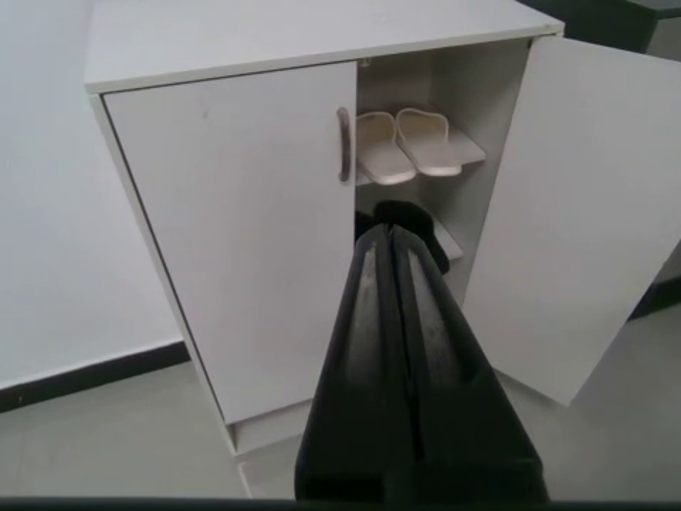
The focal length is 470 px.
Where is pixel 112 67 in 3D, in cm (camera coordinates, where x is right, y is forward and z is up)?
(-22.1, 45.7, 18.3)

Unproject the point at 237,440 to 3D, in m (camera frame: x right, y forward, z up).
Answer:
(-0.235, 1.057, -0.422)

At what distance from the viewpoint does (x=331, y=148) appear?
57.8 centimetres

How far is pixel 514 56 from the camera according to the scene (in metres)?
0.66

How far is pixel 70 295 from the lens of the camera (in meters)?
0.98

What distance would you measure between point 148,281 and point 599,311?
34.87 inches

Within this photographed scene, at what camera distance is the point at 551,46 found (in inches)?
23.23

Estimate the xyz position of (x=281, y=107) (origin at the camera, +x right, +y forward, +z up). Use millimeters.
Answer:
(-66, 521, 165)

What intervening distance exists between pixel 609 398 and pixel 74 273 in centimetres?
128.7

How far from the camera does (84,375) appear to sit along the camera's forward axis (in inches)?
44.19

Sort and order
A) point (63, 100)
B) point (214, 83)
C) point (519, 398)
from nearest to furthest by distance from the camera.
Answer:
point (214, 83)
point (63, 100)
point (519, 398)

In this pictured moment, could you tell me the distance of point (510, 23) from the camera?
0.57 metres

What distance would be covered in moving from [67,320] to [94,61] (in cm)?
73.1

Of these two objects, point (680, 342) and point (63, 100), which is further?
point (680, 342)

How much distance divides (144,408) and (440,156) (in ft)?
2.99

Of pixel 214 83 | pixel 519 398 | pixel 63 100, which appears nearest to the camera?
pixel 214 83

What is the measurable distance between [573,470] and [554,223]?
65.3 cm

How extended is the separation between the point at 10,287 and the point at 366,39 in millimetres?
843

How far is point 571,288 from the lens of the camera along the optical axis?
777 mm

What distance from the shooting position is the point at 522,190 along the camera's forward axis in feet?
2.41

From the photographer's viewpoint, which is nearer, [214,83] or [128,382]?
[214,83]

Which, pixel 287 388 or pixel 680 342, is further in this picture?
pixel 680 342

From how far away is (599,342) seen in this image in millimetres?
803
